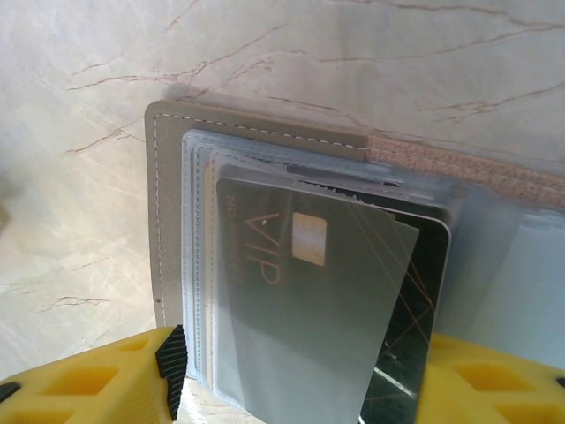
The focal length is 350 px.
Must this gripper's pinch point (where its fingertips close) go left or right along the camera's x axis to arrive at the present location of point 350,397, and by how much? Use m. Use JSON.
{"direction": "right", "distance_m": 0.017}

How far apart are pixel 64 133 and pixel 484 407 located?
133 millimetres

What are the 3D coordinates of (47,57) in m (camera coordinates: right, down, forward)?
(-0.070, -0.047, 0.104)

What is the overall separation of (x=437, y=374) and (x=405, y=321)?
1.2 centimetres

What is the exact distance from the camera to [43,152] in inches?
4.77

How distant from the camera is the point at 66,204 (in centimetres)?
12.8

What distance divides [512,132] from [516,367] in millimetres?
47

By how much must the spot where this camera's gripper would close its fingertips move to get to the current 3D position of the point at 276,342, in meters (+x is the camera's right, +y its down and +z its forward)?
(-0.002, 0.001, 0.003)

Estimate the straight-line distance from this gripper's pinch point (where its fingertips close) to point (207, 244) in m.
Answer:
0.035

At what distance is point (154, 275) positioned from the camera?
0.407ft

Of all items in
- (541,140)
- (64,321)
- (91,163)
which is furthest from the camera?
(64,321)

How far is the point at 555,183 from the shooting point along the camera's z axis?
0.072 meters

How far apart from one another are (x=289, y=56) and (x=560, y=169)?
0.063 m

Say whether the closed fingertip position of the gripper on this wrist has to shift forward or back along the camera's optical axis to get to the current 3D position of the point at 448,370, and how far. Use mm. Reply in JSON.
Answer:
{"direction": "back", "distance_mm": 27}

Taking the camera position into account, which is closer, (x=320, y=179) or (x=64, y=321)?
(x=320, y=179)

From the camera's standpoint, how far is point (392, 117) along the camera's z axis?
7.9 centimetres

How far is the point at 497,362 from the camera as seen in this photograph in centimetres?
6.8

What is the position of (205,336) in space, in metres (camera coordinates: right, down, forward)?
(-0.024, 0.040, 0.114)

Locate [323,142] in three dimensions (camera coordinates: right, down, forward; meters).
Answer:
(0.011, -0.017, 0.085)

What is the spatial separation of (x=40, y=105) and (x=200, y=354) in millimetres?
99

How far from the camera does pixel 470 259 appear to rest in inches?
3.32

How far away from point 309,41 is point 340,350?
0.240 ft

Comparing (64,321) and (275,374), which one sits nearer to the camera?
(275,374)

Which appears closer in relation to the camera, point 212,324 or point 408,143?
point 408,143

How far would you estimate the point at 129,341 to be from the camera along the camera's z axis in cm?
8.0

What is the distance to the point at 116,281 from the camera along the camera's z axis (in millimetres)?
137

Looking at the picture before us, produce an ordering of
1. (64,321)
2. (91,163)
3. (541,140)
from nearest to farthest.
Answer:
(541,140) < (91,163) < (64,321)
